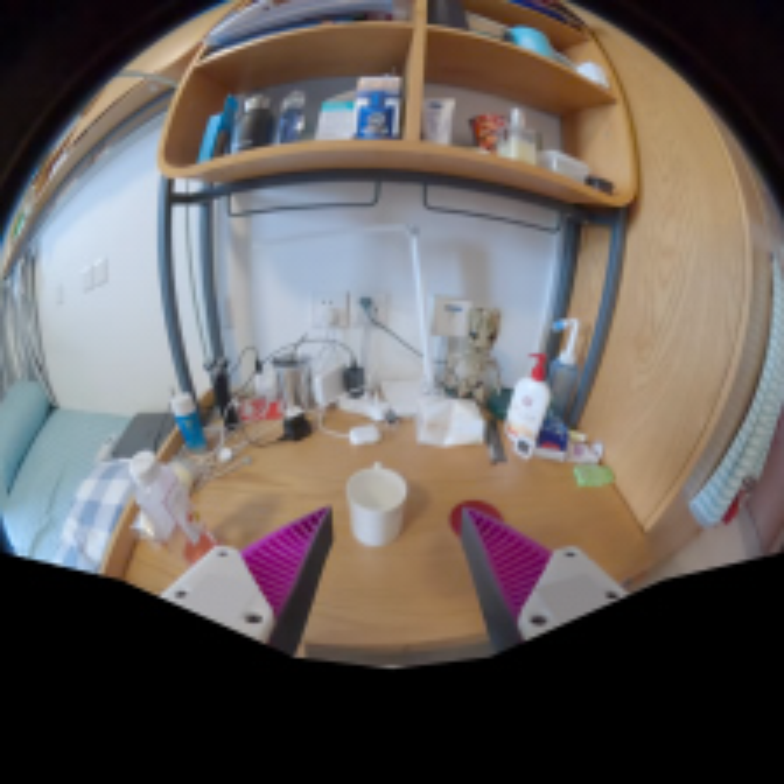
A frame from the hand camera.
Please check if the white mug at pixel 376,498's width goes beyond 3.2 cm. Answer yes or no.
yes
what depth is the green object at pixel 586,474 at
About 48.9 cm.
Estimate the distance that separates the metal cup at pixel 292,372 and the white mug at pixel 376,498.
Best guess: 30.7 cm.
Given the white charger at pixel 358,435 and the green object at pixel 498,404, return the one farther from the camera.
The green object is the more distant one.
